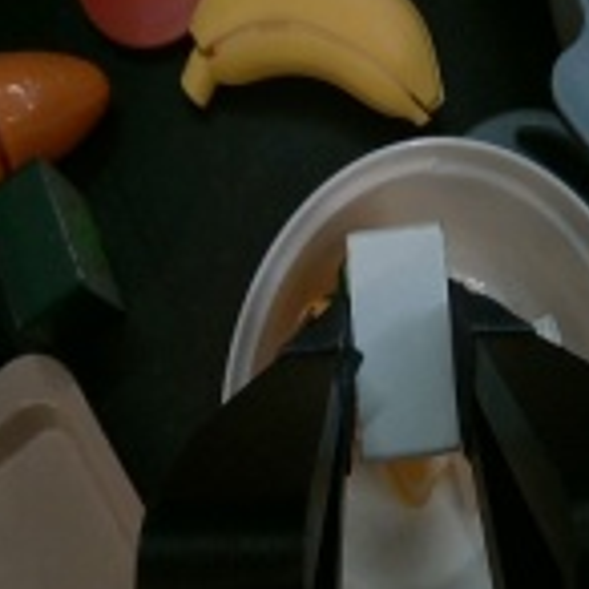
The distance from the camera to the banana at <308, 26> is 22.0 cm.
A straight line from the pot at <320, 276> to the banana at <308, 26> would be 7.1 cm long.
For the pot at <320, 276> versus the point at <328, 135>, the deeper object is the point at <328, 135>.
Relative to the camera, the point at <86, 183> sits at a depth of 24.9 cm.
